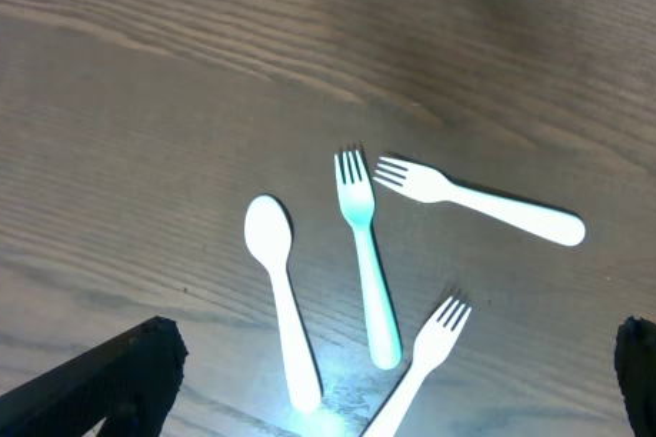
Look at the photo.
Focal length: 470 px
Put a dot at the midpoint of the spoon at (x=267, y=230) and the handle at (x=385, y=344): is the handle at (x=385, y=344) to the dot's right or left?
right
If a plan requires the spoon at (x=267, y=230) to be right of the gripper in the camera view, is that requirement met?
no
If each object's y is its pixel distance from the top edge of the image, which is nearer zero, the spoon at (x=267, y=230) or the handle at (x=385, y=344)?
the spoon
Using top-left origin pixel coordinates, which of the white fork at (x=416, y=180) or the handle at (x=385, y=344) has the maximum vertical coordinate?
the handle
